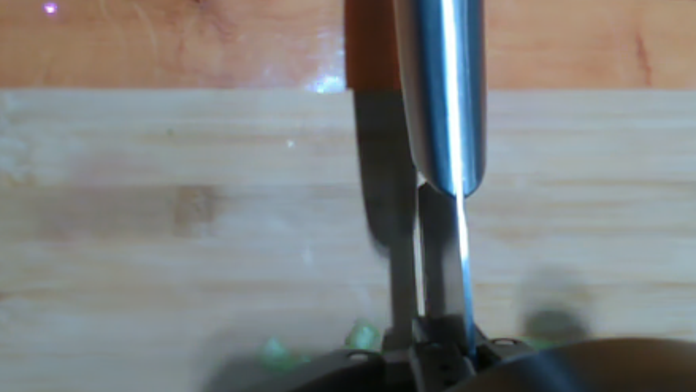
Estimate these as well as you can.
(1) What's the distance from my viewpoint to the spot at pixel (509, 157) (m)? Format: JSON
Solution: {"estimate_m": 0.272}
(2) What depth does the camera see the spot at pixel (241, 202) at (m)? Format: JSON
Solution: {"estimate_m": 0.263}
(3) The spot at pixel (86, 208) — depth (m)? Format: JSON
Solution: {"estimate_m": 0.257}
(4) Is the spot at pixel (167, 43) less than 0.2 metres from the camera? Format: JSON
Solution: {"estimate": false}
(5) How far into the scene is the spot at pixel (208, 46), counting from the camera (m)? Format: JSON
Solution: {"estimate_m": 0.283}
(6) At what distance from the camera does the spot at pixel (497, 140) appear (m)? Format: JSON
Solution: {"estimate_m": 0.272}
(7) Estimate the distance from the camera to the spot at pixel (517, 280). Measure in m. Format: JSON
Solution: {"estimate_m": 0.269}
